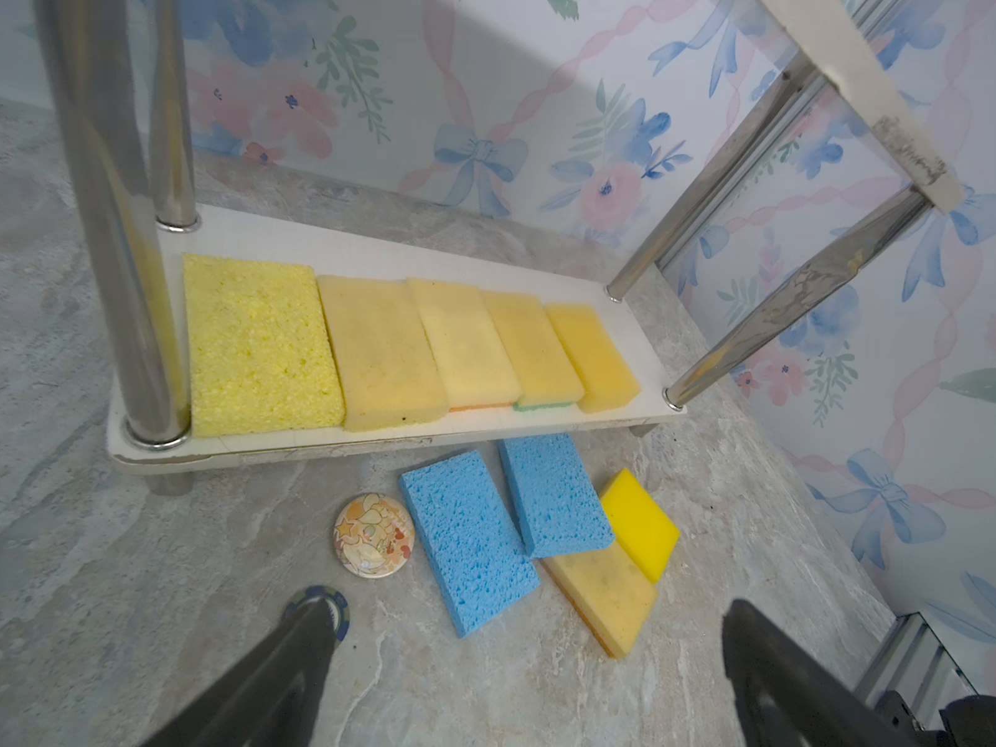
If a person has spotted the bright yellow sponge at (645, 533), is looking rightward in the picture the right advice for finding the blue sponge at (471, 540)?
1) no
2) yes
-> 1
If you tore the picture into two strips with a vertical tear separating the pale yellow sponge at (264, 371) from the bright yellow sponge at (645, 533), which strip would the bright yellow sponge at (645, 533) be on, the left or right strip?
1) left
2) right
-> 2
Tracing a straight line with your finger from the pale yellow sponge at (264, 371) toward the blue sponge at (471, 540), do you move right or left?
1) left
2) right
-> 2
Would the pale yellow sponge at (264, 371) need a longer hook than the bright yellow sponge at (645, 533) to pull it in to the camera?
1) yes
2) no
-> 2
